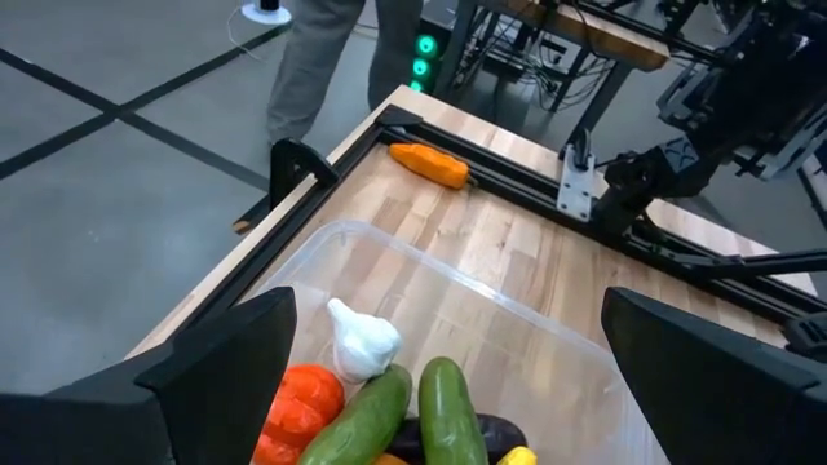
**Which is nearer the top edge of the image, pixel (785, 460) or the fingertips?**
The fingertips.

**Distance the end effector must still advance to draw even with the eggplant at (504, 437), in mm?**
171 mm.

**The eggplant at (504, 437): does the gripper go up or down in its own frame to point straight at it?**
Down.

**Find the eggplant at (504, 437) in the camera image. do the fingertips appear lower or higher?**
Higher.

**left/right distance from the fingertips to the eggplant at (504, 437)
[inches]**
Right: 2.5 in.

